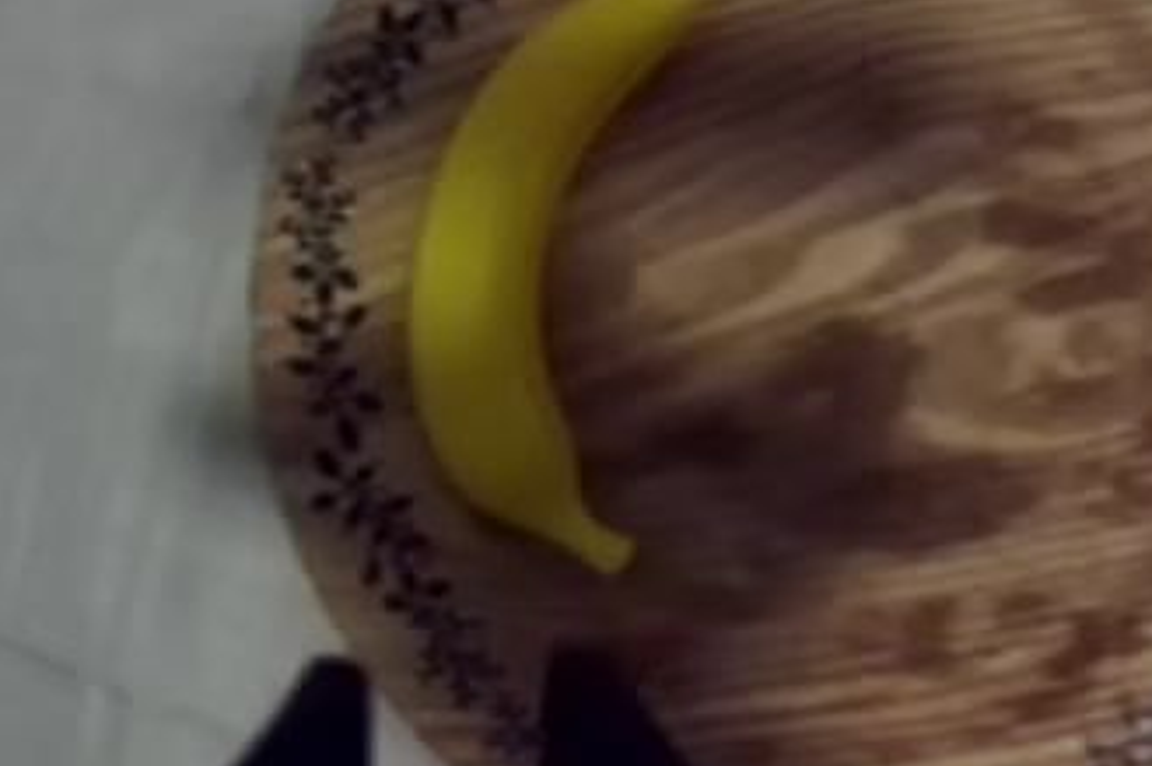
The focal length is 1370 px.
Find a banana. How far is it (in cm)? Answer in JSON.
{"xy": [586, 57], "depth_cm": 32.2}
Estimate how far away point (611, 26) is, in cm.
32.2
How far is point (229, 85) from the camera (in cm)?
37.1
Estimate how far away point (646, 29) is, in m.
0.324
